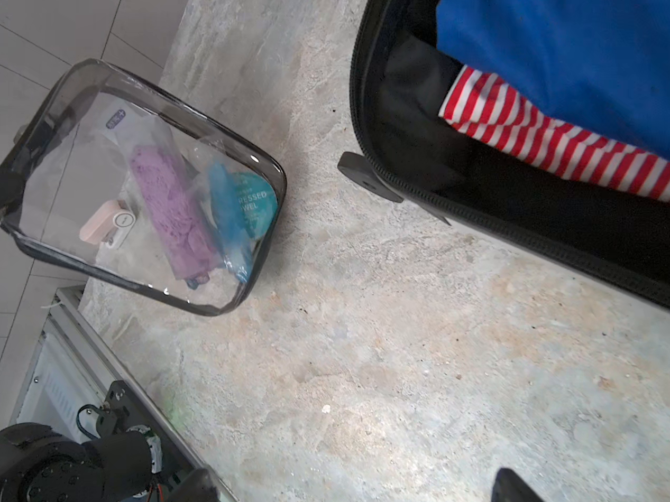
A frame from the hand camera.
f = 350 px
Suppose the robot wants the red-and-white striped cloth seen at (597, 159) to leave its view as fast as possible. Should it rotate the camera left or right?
Left.

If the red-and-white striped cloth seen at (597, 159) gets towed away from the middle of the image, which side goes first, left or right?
Right.

